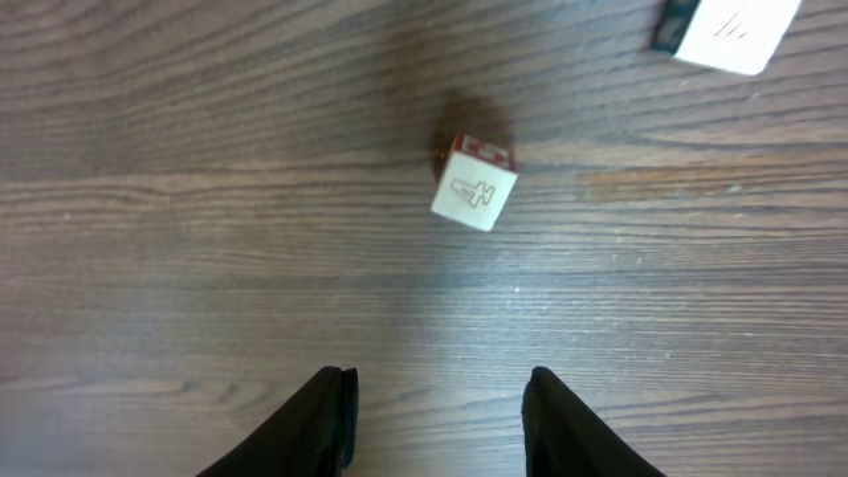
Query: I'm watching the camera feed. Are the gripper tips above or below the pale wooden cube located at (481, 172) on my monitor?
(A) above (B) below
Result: B
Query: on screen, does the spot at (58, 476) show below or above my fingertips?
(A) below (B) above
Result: A
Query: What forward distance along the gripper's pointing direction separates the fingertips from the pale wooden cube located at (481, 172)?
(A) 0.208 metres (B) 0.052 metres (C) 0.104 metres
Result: C
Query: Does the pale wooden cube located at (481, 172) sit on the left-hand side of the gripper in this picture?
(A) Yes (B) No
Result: B
